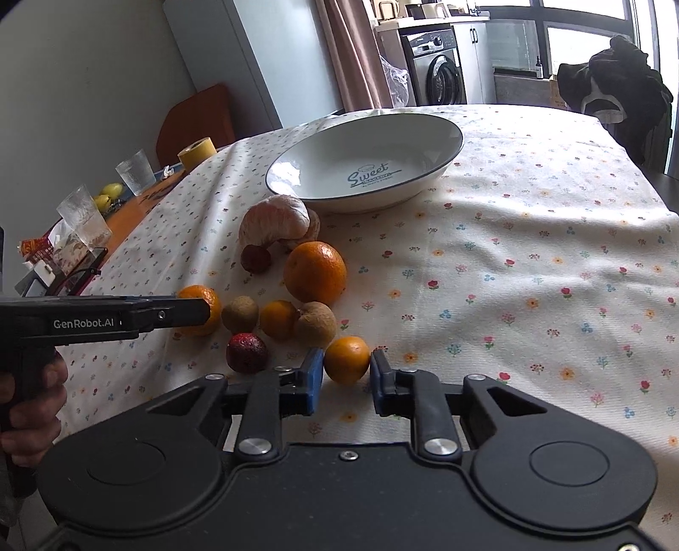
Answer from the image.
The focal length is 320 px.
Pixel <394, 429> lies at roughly 144 mm from the camera.
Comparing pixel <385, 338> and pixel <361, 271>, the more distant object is pixel <361, 271>.
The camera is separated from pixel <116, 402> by 200 mm.
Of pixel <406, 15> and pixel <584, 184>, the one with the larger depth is pixel <406, 15>.
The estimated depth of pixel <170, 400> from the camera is 72 mm.
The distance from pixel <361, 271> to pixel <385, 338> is 64 mm.
